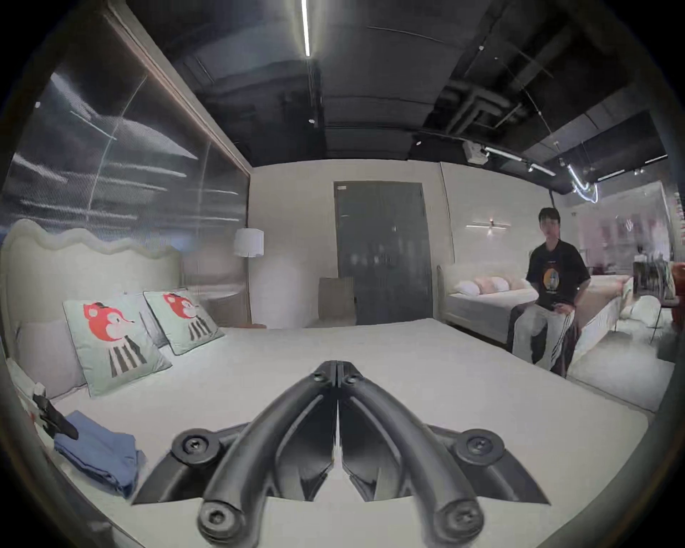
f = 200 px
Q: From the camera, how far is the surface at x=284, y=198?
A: approximately 2.93 m
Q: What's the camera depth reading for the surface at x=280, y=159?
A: approximately 2.94 m
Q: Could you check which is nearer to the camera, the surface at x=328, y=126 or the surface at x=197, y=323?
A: the surface at x=197, y=323
